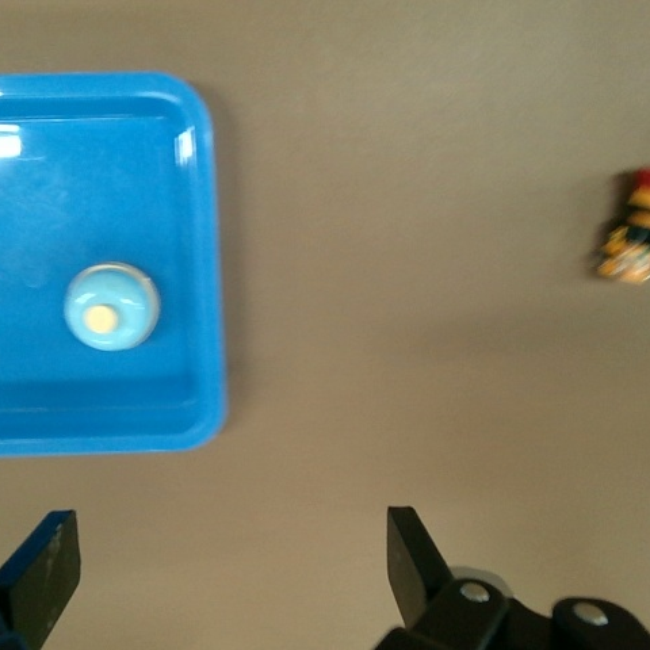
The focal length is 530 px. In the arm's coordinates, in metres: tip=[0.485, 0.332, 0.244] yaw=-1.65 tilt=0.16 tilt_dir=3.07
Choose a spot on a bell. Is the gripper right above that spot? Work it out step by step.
Bell: at (111, 306)
Where the gripper would land: (249, 316)
Error right in the picture ≈ -0.091 m
Error up in the picture ≈ 0.020 m
Picture right, in the arm's axes = (cos(yaw), sin(yaw)) = (cos(-1.65), sin(-1.65)) = (-0.079, -0.997)
Picture up, in the arm's axes = (-sin(yaw), cos(yaw)) = (0.997, -0.079)
Move = error right · picture right + error up · picture up = -0.091 · (-0.079, -0.997) + 0.020 · (0.997, -0.079) = (0.027, 0.089) m
Target = tip + move = (0.485, 0.332) + (0.027, 0.089) = (0.512, 0.421) m
Distance to move = √(0.027² + 0.089²) = 0.093 m
Lined up (within 0.02 m)? 0.093 ≥ 0.02, so no
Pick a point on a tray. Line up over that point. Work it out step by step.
Tray: at (213, 271)
Where the gripper would land: (249, 316)
Error right in the picture ≈ -0.023 m
Error up in the picture ≈ 0.040 m
Picture right, in the arm's axes = (cos(yaw), sin(yaw)) = (cos(-1.65), sin(-1.65)) = (-0.079, -0.997)
Picture up, in the arm's axes = (-sin(yaw), cos(yaw)) = (0.997, -0.079)
Move = error right · picture right + error up · picture up = -0.023 · (-0.079, -0.997) + 0.040 · (0.997, -0.079) = (0.042, 0.020) m
Target = tip + move = (0.485, 0.332) + (0.042, 0.020) = (0.527, 0.352) m
Distance to move = √(0.042² + 0.020²) = 0.047 m
Already lined up (within 0.02 m)? 0.047 ≥ 0.02, so no
